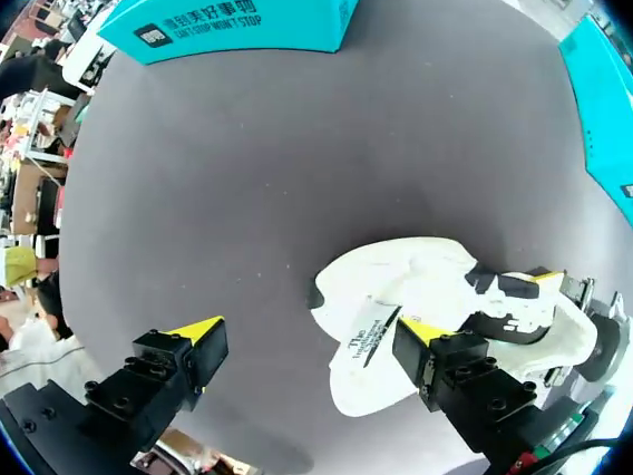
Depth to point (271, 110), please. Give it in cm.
22.6
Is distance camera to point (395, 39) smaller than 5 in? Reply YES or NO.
NO
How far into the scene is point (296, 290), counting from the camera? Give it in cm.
23.1
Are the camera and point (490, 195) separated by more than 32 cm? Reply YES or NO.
NO
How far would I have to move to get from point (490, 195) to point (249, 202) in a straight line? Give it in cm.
25.6
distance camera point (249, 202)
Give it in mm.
234
